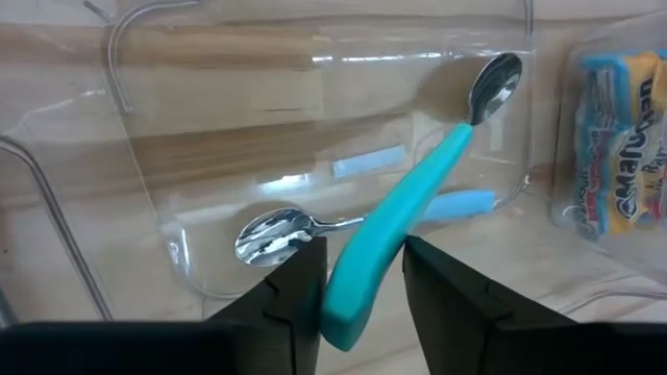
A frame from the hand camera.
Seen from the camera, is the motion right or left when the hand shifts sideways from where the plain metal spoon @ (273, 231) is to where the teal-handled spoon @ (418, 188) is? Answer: right
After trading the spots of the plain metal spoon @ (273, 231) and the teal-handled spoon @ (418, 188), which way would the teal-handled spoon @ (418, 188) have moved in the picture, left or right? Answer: left
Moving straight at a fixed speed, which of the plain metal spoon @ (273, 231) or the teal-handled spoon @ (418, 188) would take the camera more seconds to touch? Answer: the plain metal spoon
